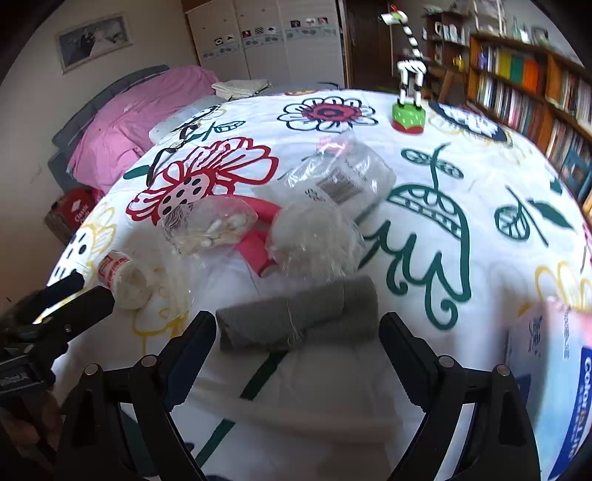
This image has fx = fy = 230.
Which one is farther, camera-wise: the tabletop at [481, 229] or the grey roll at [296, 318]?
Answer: That's the tabletop.
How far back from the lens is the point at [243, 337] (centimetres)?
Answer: Close to 10.4 cm.
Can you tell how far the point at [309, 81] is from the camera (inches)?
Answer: Estimated at 105.6 in.
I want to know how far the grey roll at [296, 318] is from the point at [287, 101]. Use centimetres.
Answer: 38.8 cm
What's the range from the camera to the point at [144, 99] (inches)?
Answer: It's about 43.4 in away.
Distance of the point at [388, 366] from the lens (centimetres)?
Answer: About 10.2 cm.
